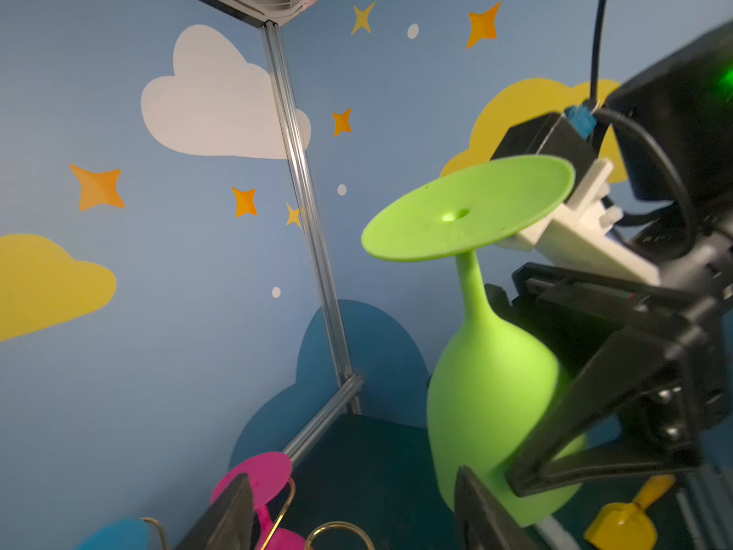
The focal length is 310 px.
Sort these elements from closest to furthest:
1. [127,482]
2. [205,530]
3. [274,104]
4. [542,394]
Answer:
[205,530], [542,394], [127,482], [274,104]

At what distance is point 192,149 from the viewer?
55.2 cm

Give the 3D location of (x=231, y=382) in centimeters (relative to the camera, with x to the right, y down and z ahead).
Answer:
(-27.1, 20.3, 58.8)

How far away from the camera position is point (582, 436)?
0.125 m

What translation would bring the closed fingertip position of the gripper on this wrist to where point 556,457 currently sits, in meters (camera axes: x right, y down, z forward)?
(0.080, 0.007, 0.031)

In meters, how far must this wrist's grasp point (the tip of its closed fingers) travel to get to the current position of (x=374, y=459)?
0.694

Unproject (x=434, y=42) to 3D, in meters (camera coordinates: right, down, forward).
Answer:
(0.118, -0.383, 0.600)

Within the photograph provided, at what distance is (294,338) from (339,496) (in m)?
0.339

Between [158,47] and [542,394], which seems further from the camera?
[158,47]

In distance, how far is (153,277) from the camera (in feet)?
1.569

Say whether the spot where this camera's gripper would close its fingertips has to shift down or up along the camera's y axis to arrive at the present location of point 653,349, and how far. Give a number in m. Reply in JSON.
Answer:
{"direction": "up", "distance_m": 0.034}

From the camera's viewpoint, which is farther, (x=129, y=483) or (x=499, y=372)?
(x=129, y=483)

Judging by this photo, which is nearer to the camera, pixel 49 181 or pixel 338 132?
pixel 49 181

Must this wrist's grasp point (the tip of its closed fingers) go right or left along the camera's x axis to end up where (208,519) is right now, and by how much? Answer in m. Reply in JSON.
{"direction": "left", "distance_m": 0.032}

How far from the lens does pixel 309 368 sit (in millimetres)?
790

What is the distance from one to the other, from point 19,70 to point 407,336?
76.0 centimetres

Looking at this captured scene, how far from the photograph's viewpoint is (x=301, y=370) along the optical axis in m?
0.763

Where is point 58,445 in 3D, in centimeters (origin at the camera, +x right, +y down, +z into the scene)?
(-39.9, 20.4, 36.1)

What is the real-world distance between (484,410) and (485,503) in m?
0.060

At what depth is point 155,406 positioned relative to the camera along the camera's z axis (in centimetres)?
46.4

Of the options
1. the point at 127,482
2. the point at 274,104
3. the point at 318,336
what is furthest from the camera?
the point at 318,336

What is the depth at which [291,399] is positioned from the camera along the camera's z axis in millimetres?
726

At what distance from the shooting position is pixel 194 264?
54.1 cm

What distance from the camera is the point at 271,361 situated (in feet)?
2.228

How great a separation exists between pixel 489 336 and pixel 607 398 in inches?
1.78

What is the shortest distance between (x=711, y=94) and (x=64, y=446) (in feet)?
2.138

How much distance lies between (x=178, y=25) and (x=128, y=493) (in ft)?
2.335
